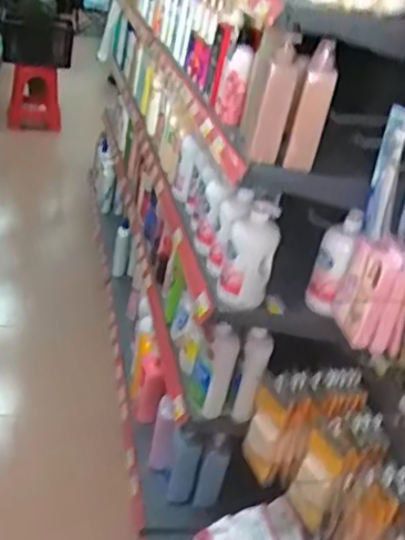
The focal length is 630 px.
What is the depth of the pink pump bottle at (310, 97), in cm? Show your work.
Edge pixels: (331, 40), (296, 170)
Physical size ≈ 23.5 cm
Size in the image = √((331 - 296)² + (170 - 40)²) = 135 px
Distance from the camera = focal length × physical size / size in the image = 630 × 23.5 / 135 = 109.7 cm
